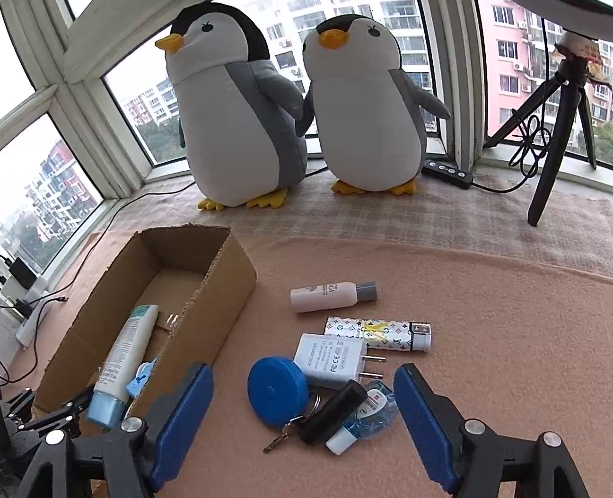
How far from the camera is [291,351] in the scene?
0.731 ft

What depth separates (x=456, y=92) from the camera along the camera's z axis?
275 millimetres

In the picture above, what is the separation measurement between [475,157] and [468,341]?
0.262 metres

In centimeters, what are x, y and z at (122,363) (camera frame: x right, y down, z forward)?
(-17.3, 10.1, 21.8)

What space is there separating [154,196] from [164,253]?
313 millimetres

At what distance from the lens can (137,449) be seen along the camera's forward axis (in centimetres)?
5.4

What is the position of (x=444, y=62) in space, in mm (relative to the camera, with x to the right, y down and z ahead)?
(157, -223, 260)

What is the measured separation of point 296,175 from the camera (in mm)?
374

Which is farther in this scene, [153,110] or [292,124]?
[153,110]

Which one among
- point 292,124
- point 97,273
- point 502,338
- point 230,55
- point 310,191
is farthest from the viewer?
point 97,273

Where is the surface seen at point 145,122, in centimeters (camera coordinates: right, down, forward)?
(-36.4, -30.5, 55.8)

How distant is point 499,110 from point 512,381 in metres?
0.337

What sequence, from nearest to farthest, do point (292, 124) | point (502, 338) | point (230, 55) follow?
point (502, 338), point (230, 55), point (292, 124)

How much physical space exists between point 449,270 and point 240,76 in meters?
0.306

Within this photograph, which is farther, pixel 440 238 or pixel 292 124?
pixel 292 124

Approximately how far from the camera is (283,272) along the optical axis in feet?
0.945

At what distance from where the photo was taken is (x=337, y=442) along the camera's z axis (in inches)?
6.02

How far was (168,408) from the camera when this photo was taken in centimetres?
7.1

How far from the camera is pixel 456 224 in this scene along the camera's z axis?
275 millimetres

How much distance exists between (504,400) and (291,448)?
0.153 m

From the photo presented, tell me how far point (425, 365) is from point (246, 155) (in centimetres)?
30.4

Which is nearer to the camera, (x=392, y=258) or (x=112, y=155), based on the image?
(x=392, y=258)

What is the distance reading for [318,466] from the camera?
6.01 inches
